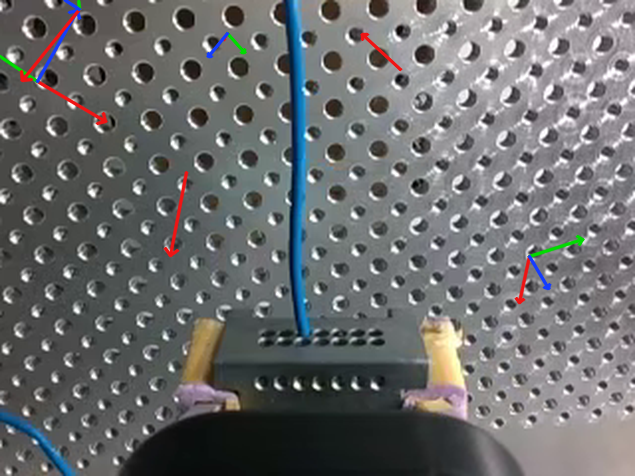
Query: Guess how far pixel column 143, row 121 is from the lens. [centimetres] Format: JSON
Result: {"result_cm": 26}
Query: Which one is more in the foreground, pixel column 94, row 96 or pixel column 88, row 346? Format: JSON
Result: {"result": "pixel column 94, row 96"}
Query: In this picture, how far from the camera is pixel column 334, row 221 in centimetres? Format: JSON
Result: {"result_cm": 29}
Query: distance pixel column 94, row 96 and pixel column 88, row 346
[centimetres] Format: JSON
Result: {"result_cm": 13}
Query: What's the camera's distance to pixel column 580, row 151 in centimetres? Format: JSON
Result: {"result_cm": 28}
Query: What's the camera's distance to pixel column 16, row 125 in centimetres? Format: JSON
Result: {"result_cm": 26}
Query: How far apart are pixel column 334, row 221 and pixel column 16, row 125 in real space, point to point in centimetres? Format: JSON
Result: {"result_cm": 15}
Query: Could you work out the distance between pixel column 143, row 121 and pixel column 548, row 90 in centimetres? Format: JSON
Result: {"result_cm": 18}
